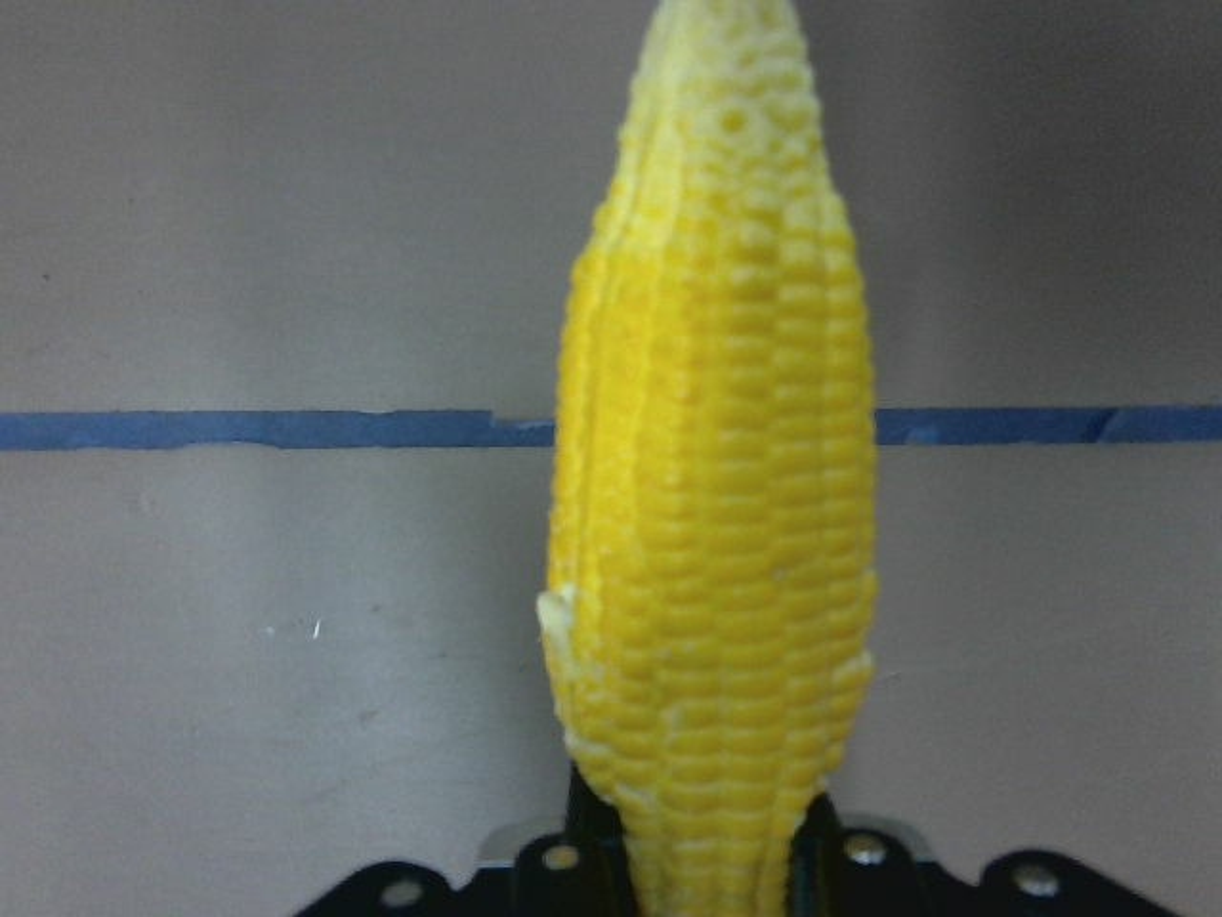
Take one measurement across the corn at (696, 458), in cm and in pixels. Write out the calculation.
True span ≈ 4.4 cm
Edges: (556, 458), (873, 458)
Span in pixels = 873 − 556 = 317 px
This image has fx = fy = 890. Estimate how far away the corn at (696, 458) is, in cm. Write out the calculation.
Depth = focal length × true span ÷ span in pixels = 890 × 4.4 ÷ 317 = 12.4 cm
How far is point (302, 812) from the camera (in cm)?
26.3
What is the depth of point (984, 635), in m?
0.255
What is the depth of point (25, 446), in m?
0.232
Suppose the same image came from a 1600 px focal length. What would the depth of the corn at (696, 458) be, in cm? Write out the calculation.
Depth = focal length × true span ÷ span in pixels = 1600 × 4.4 ÷ 317 = 22.2 cm
